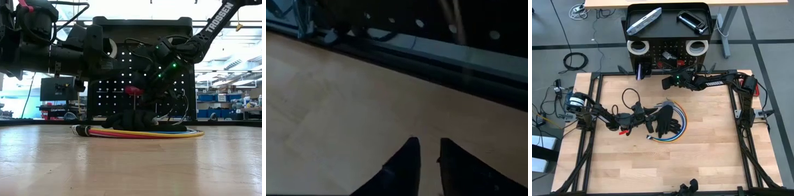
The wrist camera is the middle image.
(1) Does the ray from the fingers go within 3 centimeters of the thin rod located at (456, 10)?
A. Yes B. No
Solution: B. No
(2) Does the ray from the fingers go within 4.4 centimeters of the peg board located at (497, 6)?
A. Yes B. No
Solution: B. No
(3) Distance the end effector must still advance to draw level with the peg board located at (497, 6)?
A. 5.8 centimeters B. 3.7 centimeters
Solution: A. 5.8 centimeters
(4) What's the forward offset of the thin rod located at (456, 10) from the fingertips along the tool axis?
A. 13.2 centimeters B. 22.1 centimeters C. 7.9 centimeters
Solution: C. 7.9 centimeters
